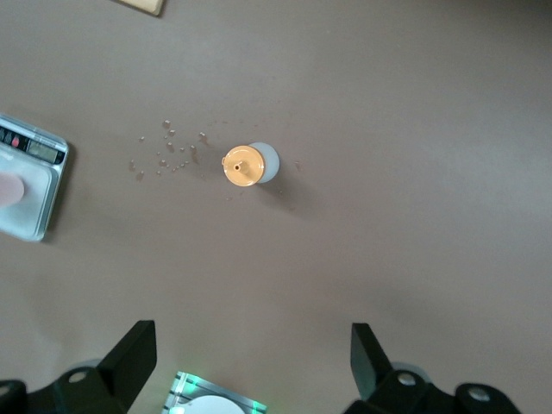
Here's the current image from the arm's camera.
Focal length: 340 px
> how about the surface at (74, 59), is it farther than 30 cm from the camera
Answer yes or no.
yes
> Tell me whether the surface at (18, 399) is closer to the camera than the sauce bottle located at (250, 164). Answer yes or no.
yes
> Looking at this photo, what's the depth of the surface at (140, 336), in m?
0.133 m
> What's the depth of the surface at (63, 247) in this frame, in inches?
25.4 in
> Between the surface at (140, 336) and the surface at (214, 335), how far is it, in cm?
55.8 cm
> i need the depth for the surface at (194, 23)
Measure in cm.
56.1 cm
